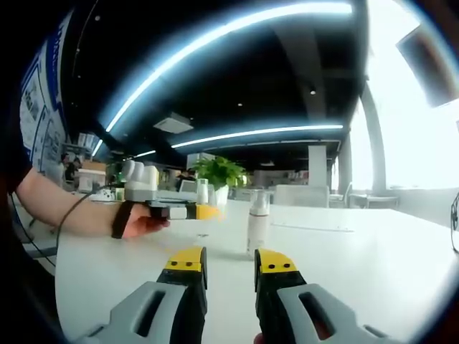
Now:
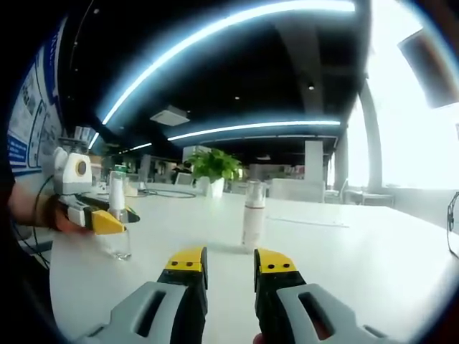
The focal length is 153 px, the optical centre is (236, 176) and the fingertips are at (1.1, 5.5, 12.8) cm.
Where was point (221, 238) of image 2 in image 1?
[225, 245]
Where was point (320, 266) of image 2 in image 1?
[324, 270]
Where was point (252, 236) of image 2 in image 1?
[256, 243]
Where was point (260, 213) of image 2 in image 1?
[264, 220]
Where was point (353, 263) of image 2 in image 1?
[358, 266]
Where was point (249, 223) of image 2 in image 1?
[254, 231]
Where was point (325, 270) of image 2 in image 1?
[328, 274]
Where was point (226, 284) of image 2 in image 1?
[229, 289]
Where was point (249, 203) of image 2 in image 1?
[253, 210]
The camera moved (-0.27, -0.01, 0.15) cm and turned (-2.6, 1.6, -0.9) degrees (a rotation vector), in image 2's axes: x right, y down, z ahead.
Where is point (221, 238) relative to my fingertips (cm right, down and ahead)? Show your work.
Same point in image 1: (225, 245)
Lens distortion: small
Without the rotation = (225, 245) rotated by (2.6, -1.6, 0.9) degrees = (220, 237)
Parallax in x = 220 - 221 = -1 px, too small to triangulate
Depth by eye ~ 29.9 cm
Right of the camera ~ -3.2 cm
Down from the camera ~ 12.8 cm
From the fingertips = (right, down, depth) - fingertips = (-3.2, 12.8, 29.9) - (1.1, 5.5, 12.8) = (-4.3, 7.3, 17.1) cm
Would the fingertips close on that exact spot? no
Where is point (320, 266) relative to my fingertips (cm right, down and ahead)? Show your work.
Same point in image 1: (324, 270)
Lens distortion: too large to triangulate
Depth by eye ~ 17.5 cm
Right of the camera ~ 12.7 cm
Down from the camera ~ 13.6 cm
From the fingertips = (right, down, depth) - fingertips = (12.7, 13.6, 17.5) - (1.1, 5.5, 12.8) = (11.6, 8.1, 4.7) cm
Would the fingertips close on that exact spot? no
